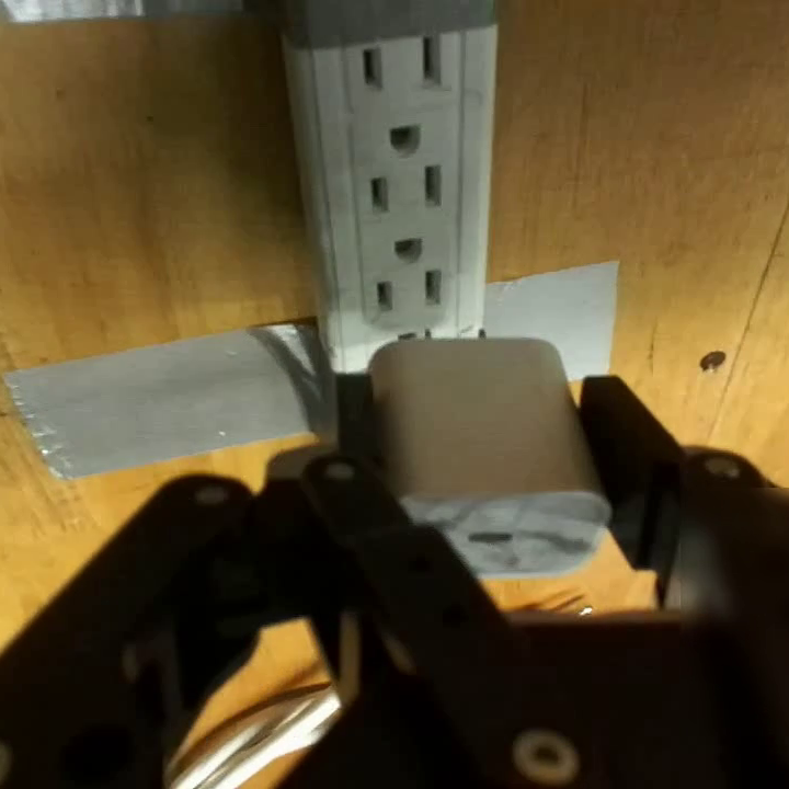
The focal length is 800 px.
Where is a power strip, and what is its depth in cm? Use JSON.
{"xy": [392, 94], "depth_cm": 17.2}
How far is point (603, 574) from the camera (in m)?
0.37
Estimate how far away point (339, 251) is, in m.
0.19
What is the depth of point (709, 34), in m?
0.21
